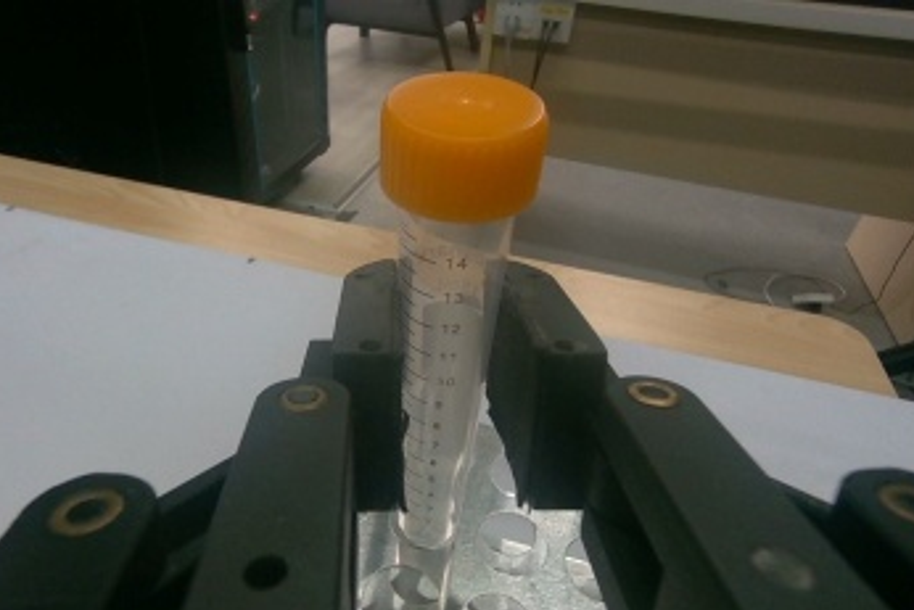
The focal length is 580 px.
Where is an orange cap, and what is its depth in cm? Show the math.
Position in the image: (463, 120)
Opposite edges: (381, 146), (545, 146)
Apparent size = 545 − 381 = 164 px
Physical size ≈ 1.9 cm
Depth = focal length × physical size / apparent size = 580 × 1.9 / 164 = 6.7 cm
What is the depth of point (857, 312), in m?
1.53
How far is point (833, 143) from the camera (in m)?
1.17
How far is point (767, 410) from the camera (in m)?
0.29
